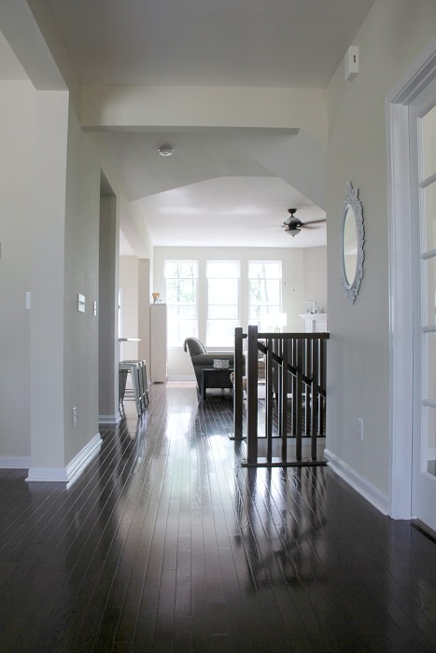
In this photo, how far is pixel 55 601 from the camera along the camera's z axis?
1.79 meters

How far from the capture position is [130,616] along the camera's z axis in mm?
1688

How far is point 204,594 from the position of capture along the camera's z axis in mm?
1836

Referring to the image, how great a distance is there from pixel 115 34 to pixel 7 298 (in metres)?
1.87

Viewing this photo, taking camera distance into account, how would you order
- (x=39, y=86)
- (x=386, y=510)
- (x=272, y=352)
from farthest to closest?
1. (x=272, y=352)
2. (x=39, y=86)
3. (x=386, y=510)

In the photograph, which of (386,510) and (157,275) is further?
(157,275)

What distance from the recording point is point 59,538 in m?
2.35

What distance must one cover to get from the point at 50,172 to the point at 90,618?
2626mm

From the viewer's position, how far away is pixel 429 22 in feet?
7.24

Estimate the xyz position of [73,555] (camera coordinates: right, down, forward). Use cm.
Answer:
(-62, 98, 217)

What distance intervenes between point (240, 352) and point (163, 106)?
215 cm

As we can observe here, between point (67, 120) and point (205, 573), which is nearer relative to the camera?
point (205, 573)

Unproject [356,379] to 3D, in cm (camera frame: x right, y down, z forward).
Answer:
(87, 33, 321)

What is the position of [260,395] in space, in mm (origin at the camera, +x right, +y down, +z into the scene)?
(677, 1121, 8180)

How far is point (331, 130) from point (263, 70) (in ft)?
2.10

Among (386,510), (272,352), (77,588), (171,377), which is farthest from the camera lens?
(171,377)

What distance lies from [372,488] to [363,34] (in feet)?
8.73

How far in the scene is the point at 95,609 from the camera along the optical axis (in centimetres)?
173

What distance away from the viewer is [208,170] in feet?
19.0

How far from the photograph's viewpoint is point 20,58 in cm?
292

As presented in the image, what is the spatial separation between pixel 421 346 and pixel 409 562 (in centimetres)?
100

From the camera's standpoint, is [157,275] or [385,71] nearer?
[385,71]

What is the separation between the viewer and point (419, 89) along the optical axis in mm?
2422
